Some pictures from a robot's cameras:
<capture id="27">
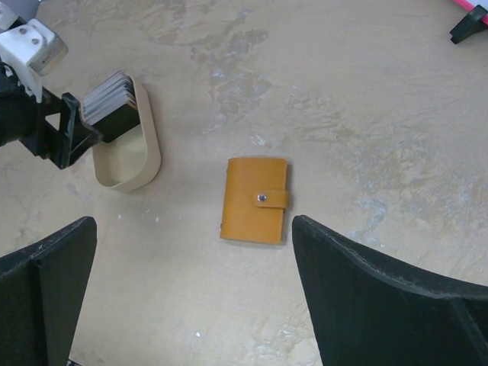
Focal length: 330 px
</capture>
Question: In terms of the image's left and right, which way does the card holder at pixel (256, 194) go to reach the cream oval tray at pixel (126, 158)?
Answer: left

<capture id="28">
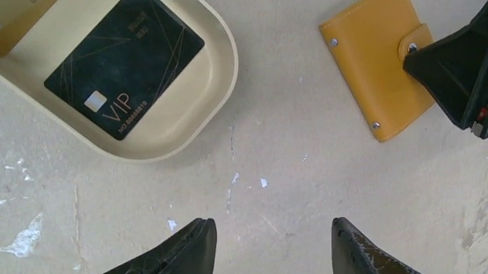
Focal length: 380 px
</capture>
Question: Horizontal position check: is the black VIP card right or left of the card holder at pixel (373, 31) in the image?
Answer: left

